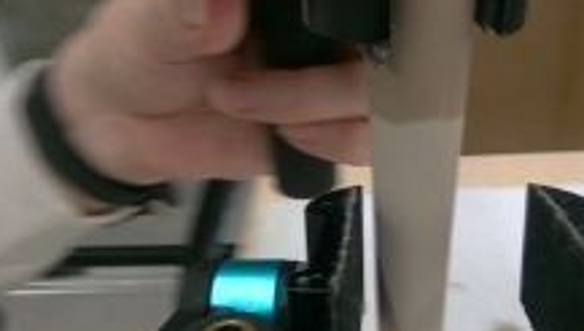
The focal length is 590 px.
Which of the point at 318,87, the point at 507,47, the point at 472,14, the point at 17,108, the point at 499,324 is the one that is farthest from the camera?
the point at 507,47

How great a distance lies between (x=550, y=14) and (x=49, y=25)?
1.86 m

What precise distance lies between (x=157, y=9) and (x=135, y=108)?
0.188 ft

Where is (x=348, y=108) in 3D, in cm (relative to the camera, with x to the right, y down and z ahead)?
(1.8, -1.7, 17.9)

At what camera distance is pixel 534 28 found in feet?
5.73

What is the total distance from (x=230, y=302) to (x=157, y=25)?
0.11 metres

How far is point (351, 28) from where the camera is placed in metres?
0.08

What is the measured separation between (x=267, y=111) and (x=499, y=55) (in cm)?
177.2

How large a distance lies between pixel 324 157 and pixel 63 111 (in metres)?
0.10

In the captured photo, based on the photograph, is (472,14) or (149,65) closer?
(472,14)

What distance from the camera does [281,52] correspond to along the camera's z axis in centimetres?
18.5

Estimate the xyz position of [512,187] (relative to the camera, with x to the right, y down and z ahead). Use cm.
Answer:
(19.3, 1.8, 49.1)

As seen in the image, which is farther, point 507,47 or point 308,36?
point 507,47

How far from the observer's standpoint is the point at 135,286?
1550mm

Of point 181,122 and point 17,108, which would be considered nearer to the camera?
point 181,122

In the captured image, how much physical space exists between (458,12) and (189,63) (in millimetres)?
118

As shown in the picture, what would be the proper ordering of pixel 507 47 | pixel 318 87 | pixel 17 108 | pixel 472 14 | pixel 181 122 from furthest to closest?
pixel 507 47, pixel 17 108, pixel 181 122, pixel 318 87, pixel 472 14

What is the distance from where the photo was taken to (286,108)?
18.0 centimetres

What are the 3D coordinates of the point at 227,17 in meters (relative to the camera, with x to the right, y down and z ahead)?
(-0.013, -0.032, 0.135)

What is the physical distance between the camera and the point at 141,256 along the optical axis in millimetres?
1600

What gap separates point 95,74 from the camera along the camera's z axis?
0.683 ft

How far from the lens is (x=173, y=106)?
20.6 centimetres

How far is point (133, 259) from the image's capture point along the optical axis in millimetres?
1612
